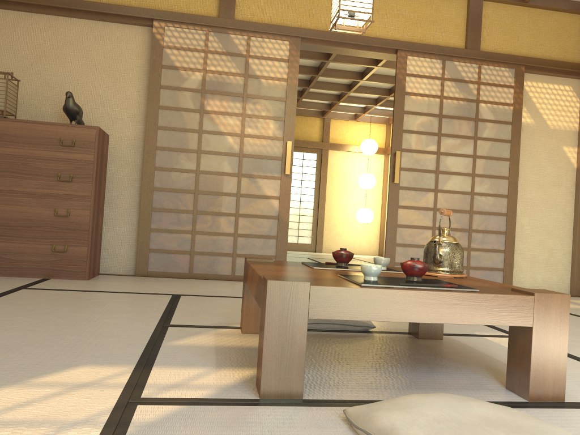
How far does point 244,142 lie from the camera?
454cm

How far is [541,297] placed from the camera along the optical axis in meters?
1.63

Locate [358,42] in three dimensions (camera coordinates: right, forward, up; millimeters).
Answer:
(636, 4680, 1628)

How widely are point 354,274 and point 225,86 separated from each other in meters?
3.01

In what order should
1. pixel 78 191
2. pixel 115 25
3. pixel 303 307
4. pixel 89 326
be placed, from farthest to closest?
pixel 115 25
pixel 78 191
pixel 89 326
pixel 303 307

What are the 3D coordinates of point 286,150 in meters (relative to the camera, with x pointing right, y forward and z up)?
(-0.03, 4.59, 0.61)

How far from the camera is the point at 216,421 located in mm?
1295

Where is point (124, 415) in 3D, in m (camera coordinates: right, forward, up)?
(-0.42, 1.29, -0.51)

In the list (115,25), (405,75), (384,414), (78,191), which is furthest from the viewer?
(405,75)

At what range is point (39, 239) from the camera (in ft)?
12.5

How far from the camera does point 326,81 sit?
8574 mm

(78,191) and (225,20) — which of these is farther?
(225,20)

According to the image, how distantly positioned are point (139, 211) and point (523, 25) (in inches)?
166

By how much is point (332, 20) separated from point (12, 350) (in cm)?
259

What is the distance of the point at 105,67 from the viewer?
4.45 metres

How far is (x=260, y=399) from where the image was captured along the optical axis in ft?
4.86

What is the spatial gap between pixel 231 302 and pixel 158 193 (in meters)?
1.61

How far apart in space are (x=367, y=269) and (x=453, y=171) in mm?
3461

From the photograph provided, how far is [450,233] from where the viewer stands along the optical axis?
231 centimetres

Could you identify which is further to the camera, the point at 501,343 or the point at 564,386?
the point at 501,343

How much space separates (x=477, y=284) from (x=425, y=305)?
0.46m

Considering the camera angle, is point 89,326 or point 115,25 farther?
point 115,25

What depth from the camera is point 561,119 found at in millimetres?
5149
